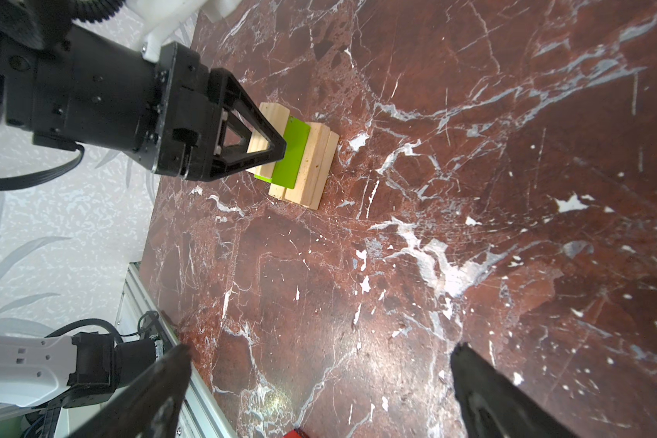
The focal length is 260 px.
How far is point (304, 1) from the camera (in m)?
0.341
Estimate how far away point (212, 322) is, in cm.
37.8
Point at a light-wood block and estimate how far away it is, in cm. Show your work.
Pixel: (300, 194)
Endpoints: (296, 202), (322, 124)
Span in pixels = √((322 − 296)² + (202 − 124)²) = 82 px
True span ≈ 7.5 cm
Distance from the camera = focal length × true span / span in pixels = 260 × 7.5 / 82 = 23.8 cm
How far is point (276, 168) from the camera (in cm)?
23.8
